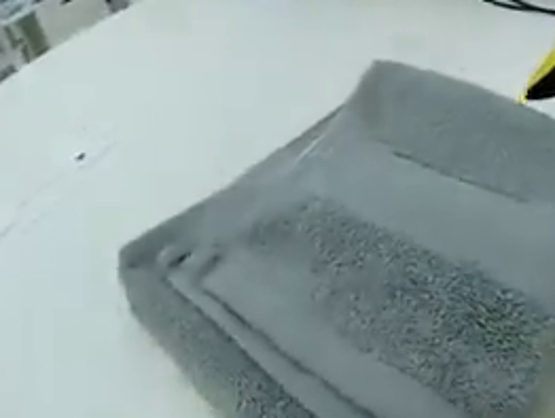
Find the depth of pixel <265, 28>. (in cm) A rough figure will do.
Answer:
52
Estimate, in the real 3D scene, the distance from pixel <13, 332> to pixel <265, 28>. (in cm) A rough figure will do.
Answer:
43
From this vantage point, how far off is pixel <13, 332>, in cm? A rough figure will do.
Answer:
24
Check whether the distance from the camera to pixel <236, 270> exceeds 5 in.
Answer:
Yes.
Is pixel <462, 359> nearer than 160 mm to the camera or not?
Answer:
Yes.
